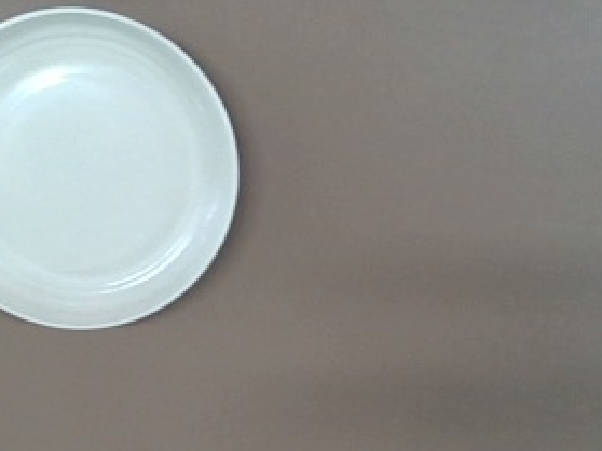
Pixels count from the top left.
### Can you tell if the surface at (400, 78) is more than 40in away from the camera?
no

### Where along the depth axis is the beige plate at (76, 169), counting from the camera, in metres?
around 0.531m

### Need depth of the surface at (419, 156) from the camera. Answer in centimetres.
around 56.1cm

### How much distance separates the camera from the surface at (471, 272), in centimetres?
around 58.0cm

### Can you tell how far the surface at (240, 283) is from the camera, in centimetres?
around 56.1cm

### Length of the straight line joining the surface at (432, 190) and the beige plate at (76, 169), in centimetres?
around 23.3cm

